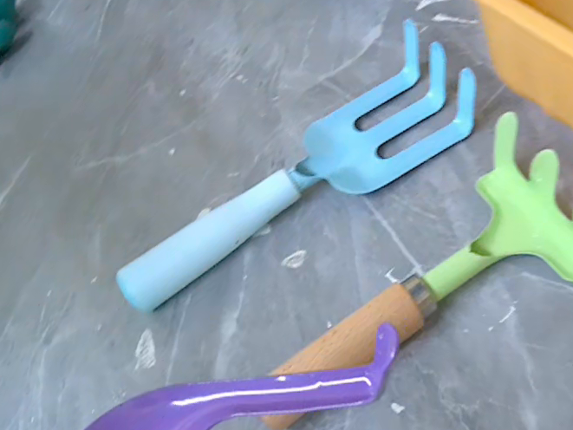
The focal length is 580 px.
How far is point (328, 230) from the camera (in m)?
0.313
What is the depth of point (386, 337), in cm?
22.6
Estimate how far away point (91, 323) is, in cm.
32.9
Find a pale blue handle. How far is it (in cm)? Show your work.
Pixel: (172, 264)
Endpoints: (125, 298), (291, 179)
Size in the image = sqrt((291 - 125)^2 + (298 - 179)^2) = 204 px
Actual size ≈ 10.5 cm
Distance = focal length * actual size / size in the image = 580 * 10.5 / 204 = 29.9 cm
